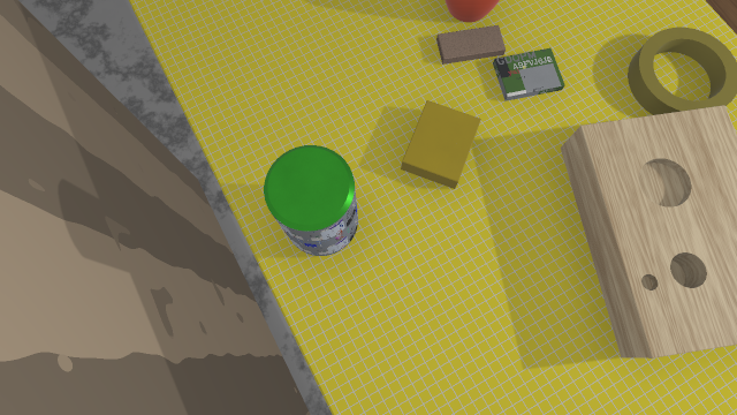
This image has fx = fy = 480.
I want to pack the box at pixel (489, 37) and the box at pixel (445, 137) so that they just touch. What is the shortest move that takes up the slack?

0.061 meters

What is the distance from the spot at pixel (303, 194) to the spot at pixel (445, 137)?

0.181 meters

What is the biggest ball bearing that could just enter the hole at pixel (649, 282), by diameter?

0.014 meters

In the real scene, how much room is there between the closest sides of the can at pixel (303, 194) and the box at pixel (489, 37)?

0.189 meters

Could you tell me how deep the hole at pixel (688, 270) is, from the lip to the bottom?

0.030 meters

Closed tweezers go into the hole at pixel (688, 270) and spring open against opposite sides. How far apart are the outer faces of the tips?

0.031 meters

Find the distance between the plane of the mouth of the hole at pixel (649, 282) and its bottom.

0.008 meters

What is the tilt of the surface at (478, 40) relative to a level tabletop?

0°

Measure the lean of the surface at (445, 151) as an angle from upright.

90°

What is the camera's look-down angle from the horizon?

73°

